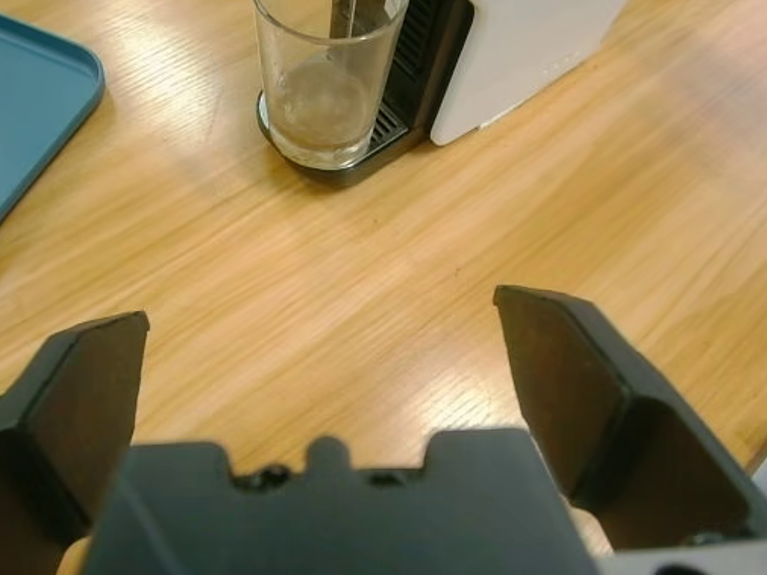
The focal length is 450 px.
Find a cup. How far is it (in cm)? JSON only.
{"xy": [331, 9], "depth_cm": 24.9}
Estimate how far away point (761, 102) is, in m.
0.36
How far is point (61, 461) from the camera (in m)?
0.08
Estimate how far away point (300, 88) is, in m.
0.23
